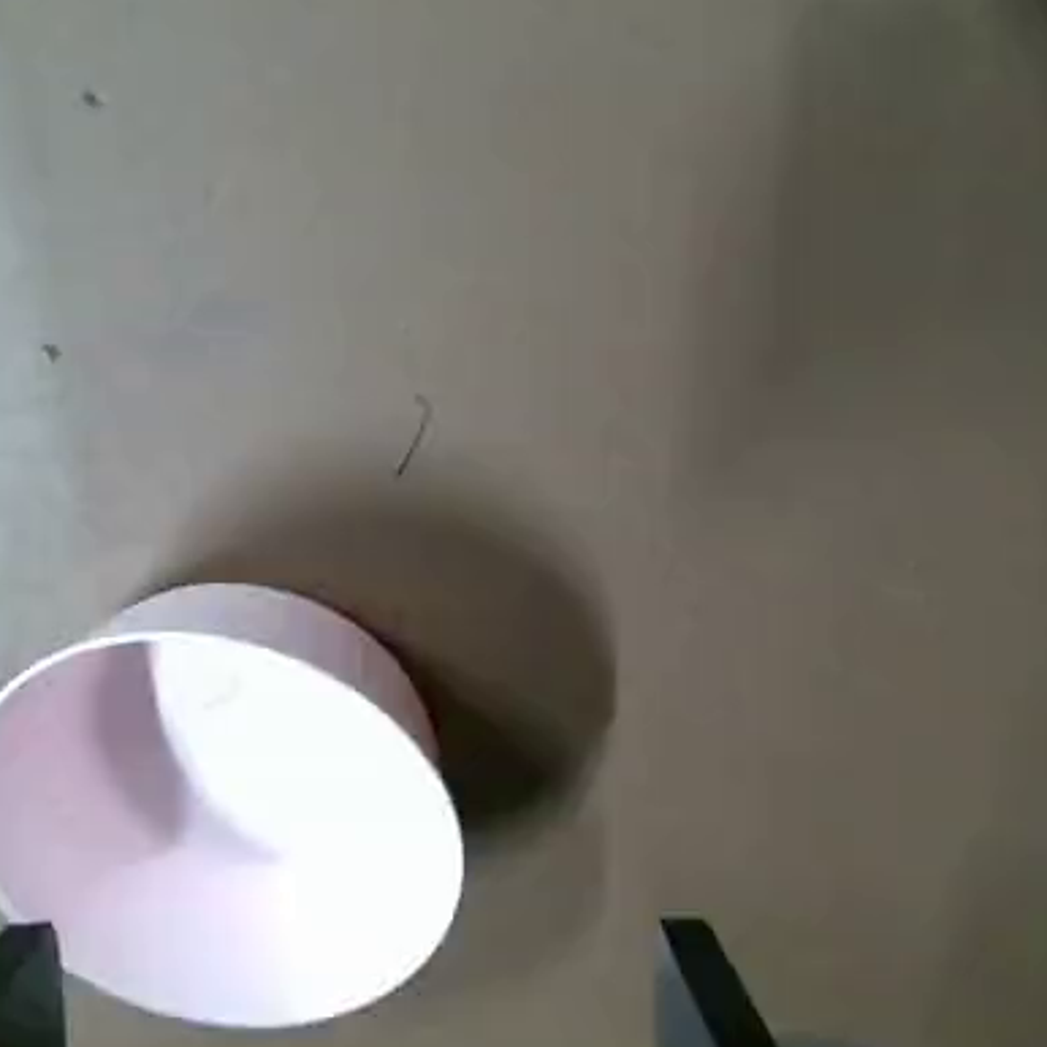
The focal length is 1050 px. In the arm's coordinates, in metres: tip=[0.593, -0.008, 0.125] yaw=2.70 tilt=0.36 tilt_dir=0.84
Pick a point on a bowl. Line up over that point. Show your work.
Bowl: pixel (210, 809)
Going straight down, the gripper lands at: (439, 578)
Offset right in the picture ≈ -0.067 m
Offset up in the picture ≈ -0.079 m
Picture right, in the arm's axes = (cos(yaw), sin(yaw)) = (cos(2.70), sin(2.70)) = (-0.904, 0.427)
Picture up, in the arm's axes = (-sin(yaw), cos(yaw)) = (-0.427, -0.904)
Move = offset right × picture right + offset up × picture up = -0.067 × (-0.904, 0.427) + (-0.079) × (-0.427, -0.904) = (0.094, 0.043) m
Target = tip + move = (0.593, -0.008) + (0.094, 0.043) = (0.687, 0.035) m
Length of the move = √(0.094² + 0.043²) = 0.103 m
Lined up before moving (within 0.02 m)? 0.103 ≥ 0.02, so no
